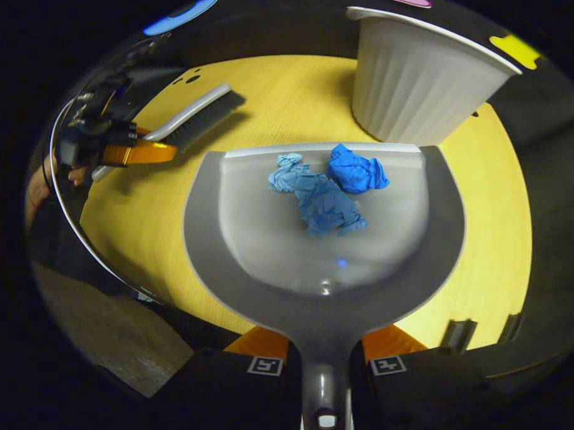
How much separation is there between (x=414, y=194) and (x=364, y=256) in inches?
2.95

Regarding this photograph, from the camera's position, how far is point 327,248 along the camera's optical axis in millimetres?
154

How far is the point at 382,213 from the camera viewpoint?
5.90 inches

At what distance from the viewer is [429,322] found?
0.570ft

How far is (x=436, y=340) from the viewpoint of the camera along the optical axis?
0.531 ft

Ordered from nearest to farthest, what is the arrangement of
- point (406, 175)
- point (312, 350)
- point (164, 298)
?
1. point (312, 350)
2. point (406, 175)
3. point (164, 298)

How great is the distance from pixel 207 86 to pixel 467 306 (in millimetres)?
735

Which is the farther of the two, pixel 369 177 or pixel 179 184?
pixel 179 184

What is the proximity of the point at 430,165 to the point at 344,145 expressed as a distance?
8.1cm

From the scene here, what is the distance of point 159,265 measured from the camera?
268mm

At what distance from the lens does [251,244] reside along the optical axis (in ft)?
0.545

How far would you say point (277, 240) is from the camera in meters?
0.163

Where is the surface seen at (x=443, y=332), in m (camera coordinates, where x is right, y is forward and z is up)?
(0.201, 0.163, -0.182)

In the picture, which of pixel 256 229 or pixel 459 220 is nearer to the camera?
pixel 459 220

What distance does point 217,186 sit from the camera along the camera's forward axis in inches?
7.19

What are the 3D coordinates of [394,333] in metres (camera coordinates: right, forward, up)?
(0.056, 0.082, -0.075)

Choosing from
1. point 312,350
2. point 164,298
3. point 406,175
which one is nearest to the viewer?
point 312,350

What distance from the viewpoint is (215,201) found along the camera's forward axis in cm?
17.7

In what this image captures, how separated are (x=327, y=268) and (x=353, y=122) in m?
0.269

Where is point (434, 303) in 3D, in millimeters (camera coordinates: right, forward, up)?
(180, 180, -129)

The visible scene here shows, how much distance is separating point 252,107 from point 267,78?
0.432 feet

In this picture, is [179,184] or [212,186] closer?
[212,186]

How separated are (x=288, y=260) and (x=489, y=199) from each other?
329 mm
